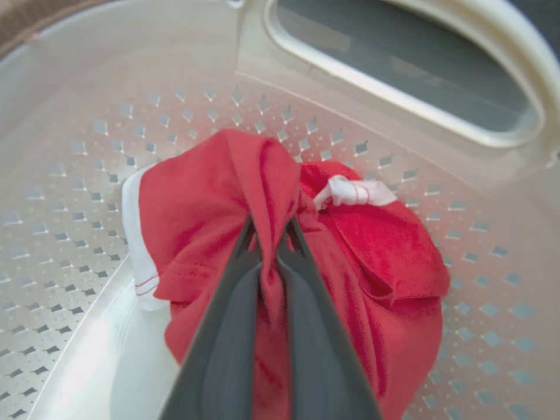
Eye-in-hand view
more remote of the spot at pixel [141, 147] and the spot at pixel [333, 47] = spot at pixel [333, 47]
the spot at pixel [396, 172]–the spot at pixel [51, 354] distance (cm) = 20.1
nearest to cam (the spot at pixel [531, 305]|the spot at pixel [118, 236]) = spot at pixel [531, 305]
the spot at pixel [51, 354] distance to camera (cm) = 14.3
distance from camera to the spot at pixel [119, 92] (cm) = 10.4
